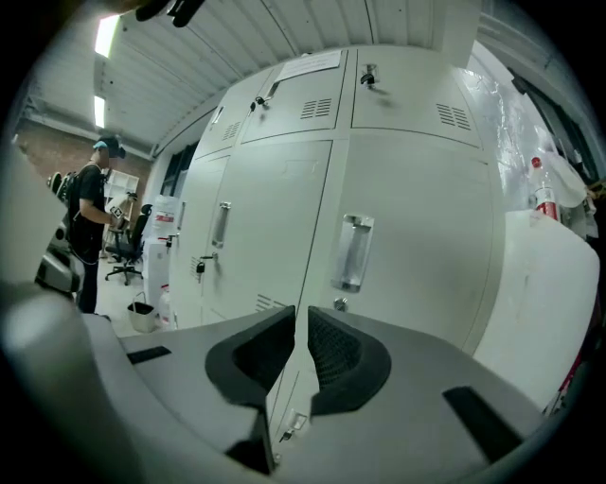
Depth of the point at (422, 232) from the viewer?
Roughly 6.8 inches.
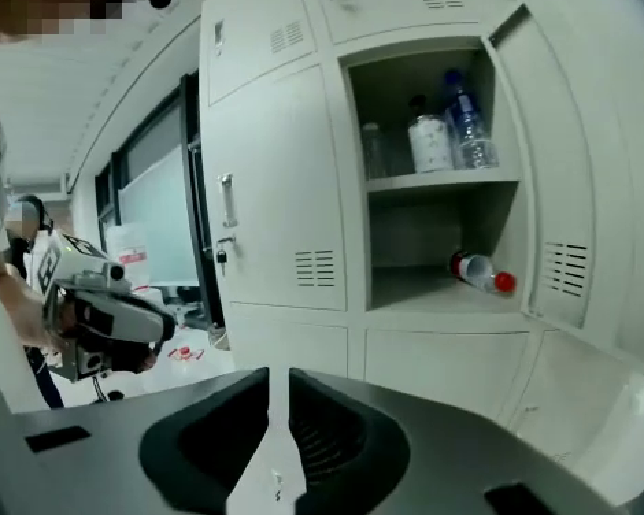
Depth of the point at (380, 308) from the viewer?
Roughly 13.5 inches.
